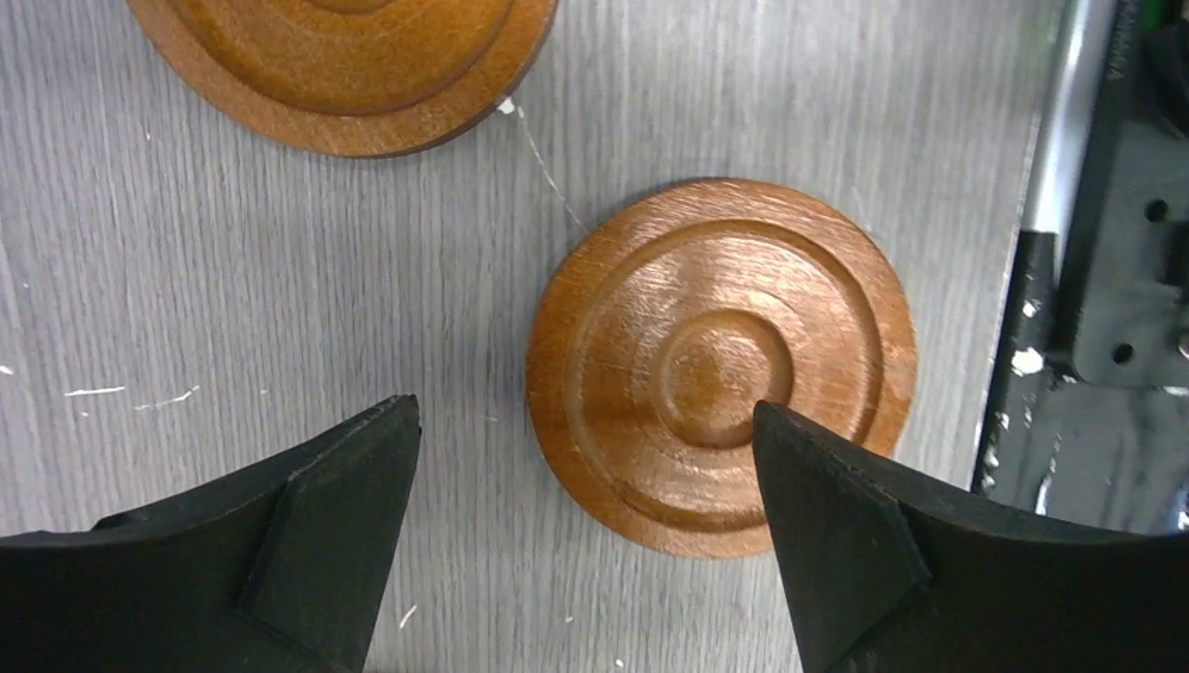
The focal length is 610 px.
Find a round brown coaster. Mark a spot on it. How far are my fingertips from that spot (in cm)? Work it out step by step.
Where the fingertips would meet: pixel (584, 413), depth ≈ 14.9 cm
Round brown coaster: pixel (724, 304), depth ≈ 16.8 cm
Forward = object depth - fingertip depth = 16.8 - 14.9 = 1.9 cm
Right of the fingertips ≈ 3.8 cm
Down from the fingertips ≈ -2.8 cm
Total distance = sqrt(forward^2 + right^2 + down^2) = sqrt(1.9^2 + 3.8^2 + (-2.8)^2) = 5.1 cm
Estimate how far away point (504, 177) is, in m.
0.167
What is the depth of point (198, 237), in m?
0.167
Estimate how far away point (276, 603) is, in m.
0.084
